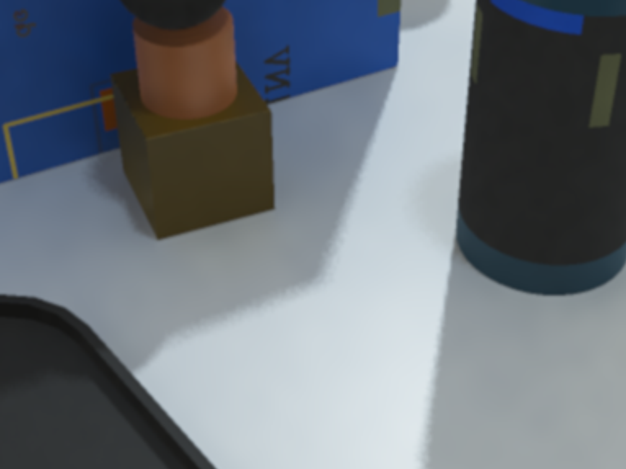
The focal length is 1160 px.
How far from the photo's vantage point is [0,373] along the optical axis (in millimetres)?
392

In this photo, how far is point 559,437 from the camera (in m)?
0.371

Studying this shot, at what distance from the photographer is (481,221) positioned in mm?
418

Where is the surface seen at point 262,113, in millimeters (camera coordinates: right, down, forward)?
(-19, -45, 430)

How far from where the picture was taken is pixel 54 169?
483 mm

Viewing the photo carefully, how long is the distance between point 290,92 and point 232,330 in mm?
147

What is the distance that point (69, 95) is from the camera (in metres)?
0.466

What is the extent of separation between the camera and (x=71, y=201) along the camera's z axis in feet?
1.530

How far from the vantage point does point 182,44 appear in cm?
40.8

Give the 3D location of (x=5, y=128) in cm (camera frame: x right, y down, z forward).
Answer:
(-11.9, -4.1, 46.1)

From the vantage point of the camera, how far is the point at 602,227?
40.4 cm
